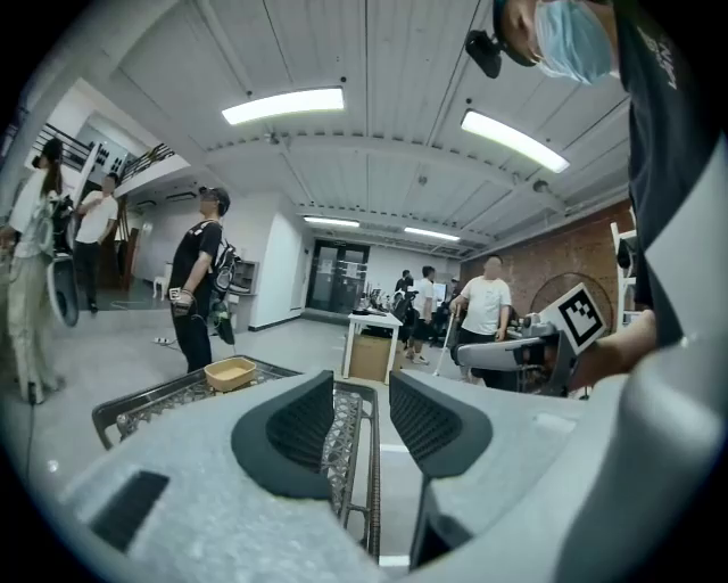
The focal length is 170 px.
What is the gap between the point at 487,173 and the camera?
170.2cm

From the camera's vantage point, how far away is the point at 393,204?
3333 millimetres

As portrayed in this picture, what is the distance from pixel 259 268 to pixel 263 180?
1.743 m

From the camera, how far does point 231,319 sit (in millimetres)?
2550

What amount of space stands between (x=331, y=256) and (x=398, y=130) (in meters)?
3.869

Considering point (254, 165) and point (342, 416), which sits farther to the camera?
point (254, 165)

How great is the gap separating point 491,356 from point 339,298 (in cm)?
495.1

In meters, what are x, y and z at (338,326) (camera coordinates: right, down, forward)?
(-0.699, 1.120, 4.771)

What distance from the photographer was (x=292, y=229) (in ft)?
13.025

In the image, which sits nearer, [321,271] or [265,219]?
[265,219]

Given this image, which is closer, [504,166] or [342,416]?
[342,416]

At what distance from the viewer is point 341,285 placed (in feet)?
16.513

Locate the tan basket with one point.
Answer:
(230, 372)

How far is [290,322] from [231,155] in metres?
3.746

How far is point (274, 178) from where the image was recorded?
2.726 meters

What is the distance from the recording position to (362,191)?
3.047 meters

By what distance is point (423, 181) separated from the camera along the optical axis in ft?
7.989

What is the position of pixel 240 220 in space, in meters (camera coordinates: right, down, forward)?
(-2.571, -1.398, 3.036)
